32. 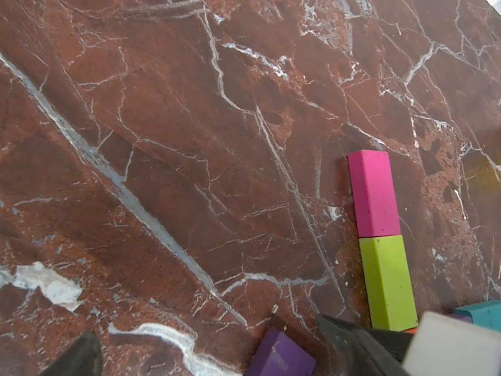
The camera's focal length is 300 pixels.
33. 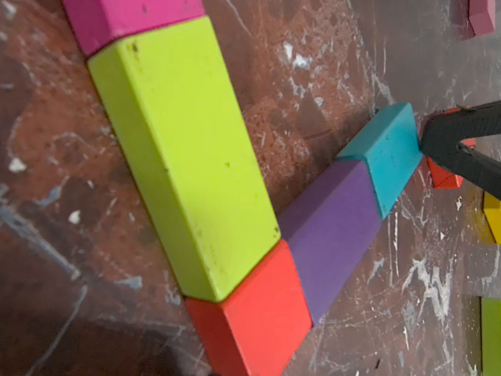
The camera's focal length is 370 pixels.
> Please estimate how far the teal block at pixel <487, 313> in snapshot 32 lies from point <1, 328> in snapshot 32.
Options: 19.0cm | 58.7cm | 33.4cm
33.4cm
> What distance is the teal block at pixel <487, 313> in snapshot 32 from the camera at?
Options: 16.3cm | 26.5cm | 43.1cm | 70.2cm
26.5cm
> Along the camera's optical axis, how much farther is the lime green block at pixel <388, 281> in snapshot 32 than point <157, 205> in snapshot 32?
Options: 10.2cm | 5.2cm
5.2cm
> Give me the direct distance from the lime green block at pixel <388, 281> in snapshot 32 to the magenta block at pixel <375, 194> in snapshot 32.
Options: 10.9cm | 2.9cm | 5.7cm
5.7cm
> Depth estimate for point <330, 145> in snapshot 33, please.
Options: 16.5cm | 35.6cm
16.5cm
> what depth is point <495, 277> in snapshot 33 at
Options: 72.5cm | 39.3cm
39.3cm
